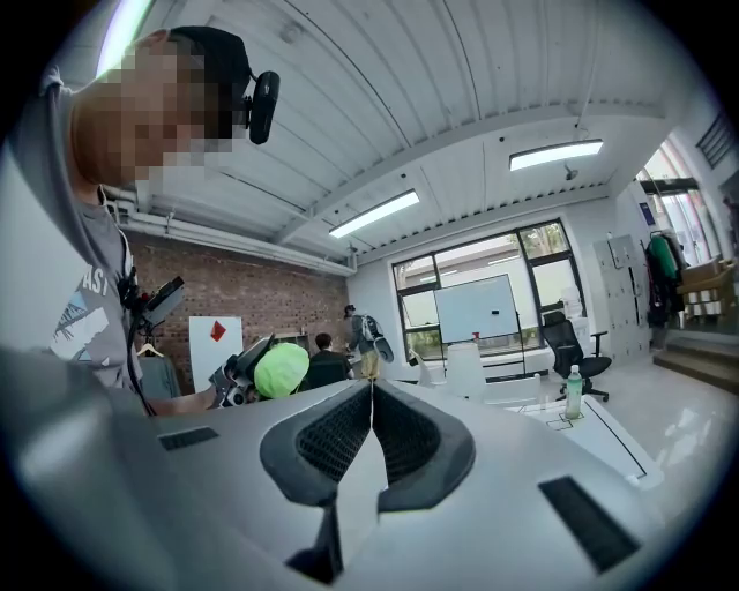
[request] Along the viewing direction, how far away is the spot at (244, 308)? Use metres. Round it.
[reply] 2.13
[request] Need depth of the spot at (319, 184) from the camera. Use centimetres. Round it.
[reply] 173
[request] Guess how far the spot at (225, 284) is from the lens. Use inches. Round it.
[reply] 77
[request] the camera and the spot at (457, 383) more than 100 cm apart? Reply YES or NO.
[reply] NO
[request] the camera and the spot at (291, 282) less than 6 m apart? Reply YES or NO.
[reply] YES
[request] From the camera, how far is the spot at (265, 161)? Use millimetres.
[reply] 1262
